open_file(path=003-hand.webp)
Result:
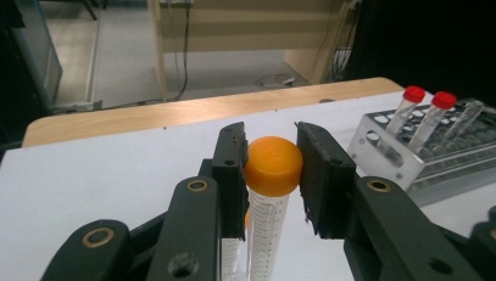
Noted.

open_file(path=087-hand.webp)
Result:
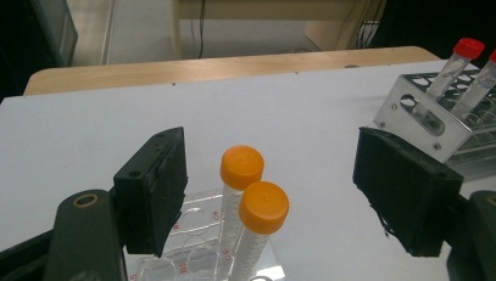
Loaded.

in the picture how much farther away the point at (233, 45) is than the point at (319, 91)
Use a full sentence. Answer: Taking the point at (319, 91) as the reference, the point at (233, 45) is farther away by 1603 mm.
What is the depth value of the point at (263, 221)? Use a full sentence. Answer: The depth at the point at (263, 221) is 108 mm.
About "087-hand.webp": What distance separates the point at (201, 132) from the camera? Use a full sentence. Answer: From where the picture was taken, the point at (201, 132) is about 313 mm away.
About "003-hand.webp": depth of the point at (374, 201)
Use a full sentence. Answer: The point at (374, 201) lies at roughly 67 mm from the camera.
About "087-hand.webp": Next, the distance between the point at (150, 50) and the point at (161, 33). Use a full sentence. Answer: The straight-line distance between the point at (150, 50) and the point at (161, 33) is 286 mm.
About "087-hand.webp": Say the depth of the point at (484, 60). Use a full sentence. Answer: The point at (484, 60) lies at roughly 1024 mm from the camera.
